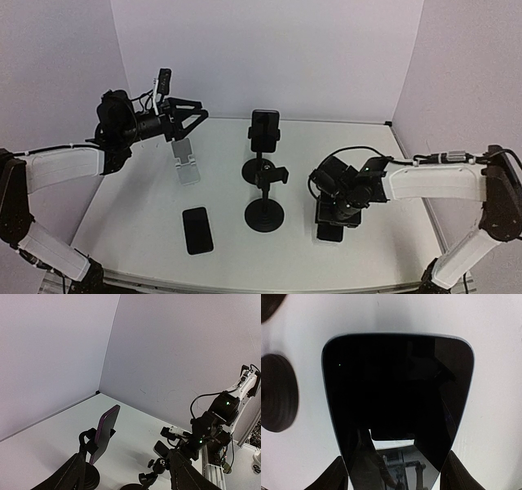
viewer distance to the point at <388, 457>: 3.3 inches
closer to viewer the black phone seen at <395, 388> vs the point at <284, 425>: the black phone seen at <395, 388>
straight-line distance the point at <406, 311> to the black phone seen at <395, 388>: 4.6 inches
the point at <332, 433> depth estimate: 6.2 inches
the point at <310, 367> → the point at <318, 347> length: 1.1 inches
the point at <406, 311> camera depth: 5.5 inches
